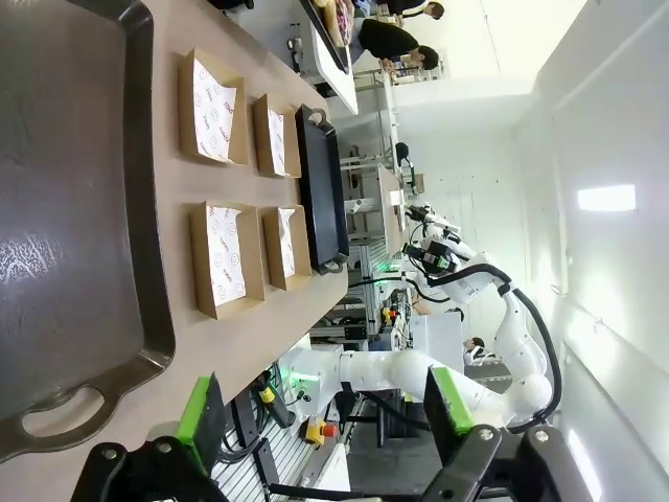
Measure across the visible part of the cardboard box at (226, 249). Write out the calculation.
Real span ~ 15.3 cm
Edge pixels: (222, 201), (232, 315)
Span in the image = sqrt((232 - 222)**2 + (315 - 201)**2) = 114 px
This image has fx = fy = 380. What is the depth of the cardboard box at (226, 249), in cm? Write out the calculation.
Depth = focal length * real span / span in the image = 380 * 15.3 / 114 = 51.0 cm
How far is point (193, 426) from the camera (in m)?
0.103
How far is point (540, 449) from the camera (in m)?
0.083
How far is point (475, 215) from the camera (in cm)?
446.6
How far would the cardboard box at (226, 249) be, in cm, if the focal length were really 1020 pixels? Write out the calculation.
Depth = focal length * real span / span in the image = 1020 * 15.3 / 114 = 136.9 cm
